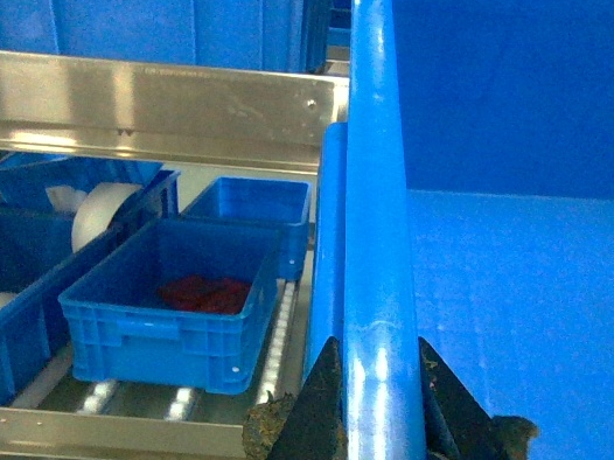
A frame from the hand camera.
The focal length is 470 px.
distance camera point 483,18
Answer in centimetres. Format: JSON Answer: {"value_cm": 21.6}
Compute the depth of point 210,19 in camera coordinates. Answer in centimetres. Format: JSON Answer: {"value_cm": 48.5}
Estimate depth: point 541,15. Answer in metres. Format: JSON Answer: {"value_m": 0.213}
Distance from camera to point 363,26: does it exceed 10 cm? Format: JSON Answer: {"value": true}
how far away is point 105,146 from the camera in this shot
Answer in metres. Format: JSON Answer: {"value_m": 0.480}
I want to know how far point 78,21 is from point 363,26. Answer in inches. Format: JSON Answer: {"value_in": 17.1}
